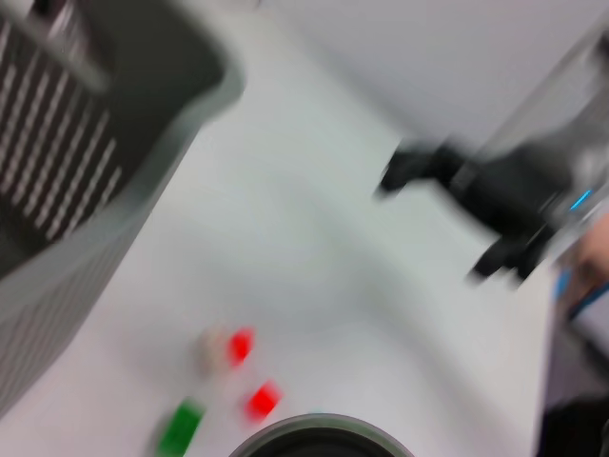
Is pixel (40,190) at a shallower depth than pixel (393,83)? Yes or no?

Yes.

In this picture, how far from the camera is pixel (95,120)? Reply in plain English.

Pixel (95,120) sits about 32.1 centimetres away.

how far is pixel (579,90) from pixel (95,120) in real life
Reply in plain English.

About 70.3 centimetres apart.

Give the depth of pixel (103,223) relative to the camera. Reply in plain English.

The camera is 21.1 centimetres from pixel (103,223).

